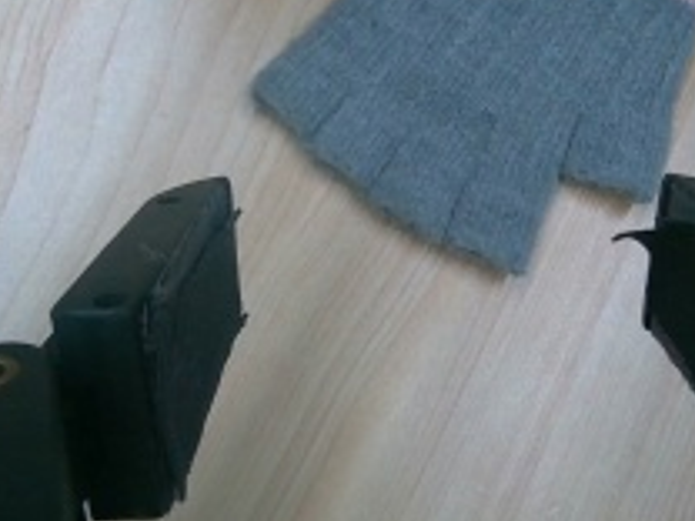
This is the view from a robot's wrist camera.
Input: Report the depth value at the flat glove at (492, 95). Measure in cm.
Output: approximately 21.7 centimeters
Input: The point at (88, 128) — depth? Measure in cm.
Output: approximately 20.7 centimeters
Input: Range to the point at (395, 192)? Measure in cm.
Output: approximately 20.8 centimeters
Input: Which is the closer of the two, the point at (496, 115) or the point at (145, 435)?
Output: the point at (145, 435)
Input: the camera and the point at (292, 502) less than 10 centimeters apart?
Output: no
